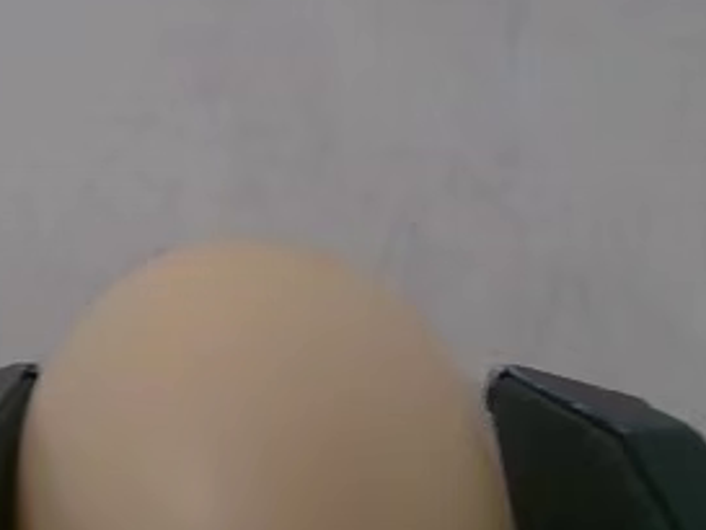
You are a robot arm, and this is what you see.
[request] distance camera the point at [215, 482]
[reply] 2.9 in.
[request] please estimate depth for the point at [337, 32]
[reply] The point at [337, 32] sits about 5.5 in away.
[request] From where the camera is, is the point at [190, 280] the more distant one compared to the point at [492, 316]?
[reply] no
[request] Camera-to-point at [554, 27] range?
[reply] I'd say 5.7 in.
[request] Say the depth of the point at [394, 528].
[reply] It's about 2.9 in away.
